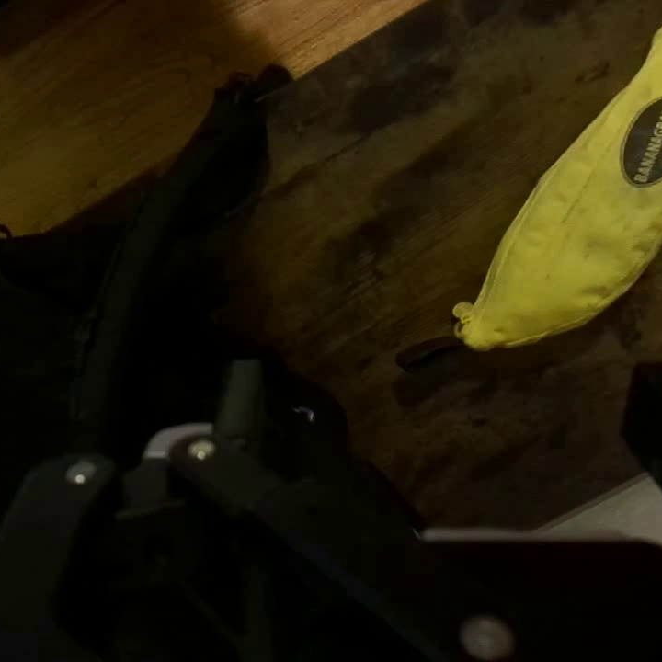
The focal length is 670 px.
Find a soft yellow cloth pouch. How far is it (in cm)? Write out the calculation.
Location: (585, 235)
Edge pixels: (551, 167), (658, 248)
Apparent span = sqrt((658 - 551)**2 + (248 - 167)**2) = 134 px
Physical span ~ 7.6 cm
Distance from the camera = focal length * physical span / apparent span = 670 * 7.6 / 134 = 38.0 cm
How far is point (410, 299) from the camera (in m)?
0.442
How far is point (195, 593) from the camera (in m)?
0.113
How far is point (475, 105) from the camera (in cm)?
41.3
